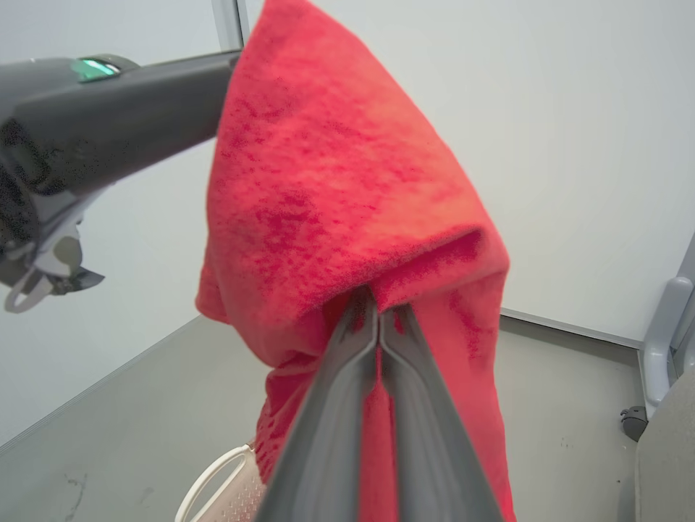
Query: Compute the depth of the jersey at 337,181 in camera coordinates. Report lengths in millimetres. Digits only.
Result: 94
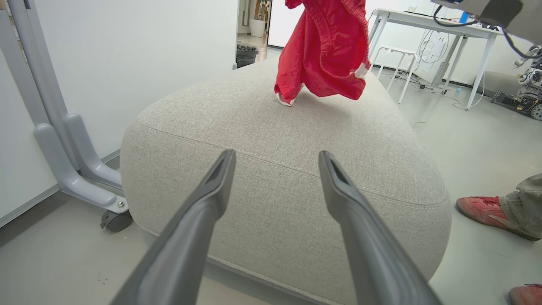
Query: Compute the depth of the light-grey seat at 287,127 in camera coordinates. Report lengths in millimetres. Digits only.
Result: 326
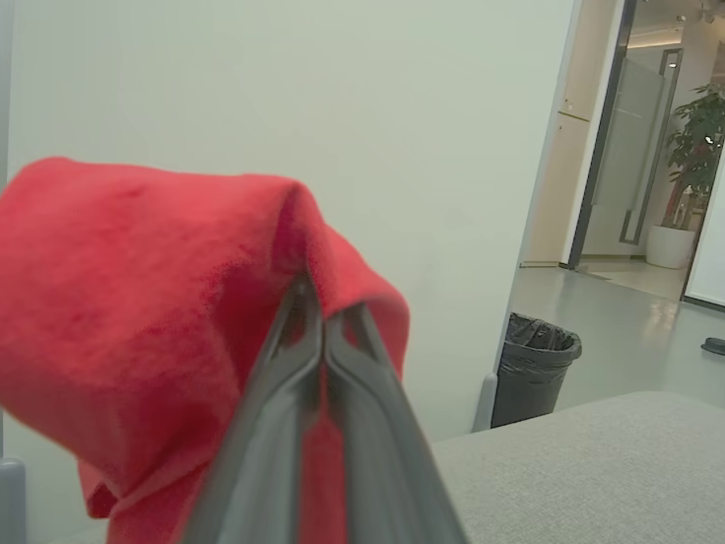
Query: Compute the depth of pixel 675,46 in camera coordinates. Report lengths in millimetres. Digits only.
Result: 4170
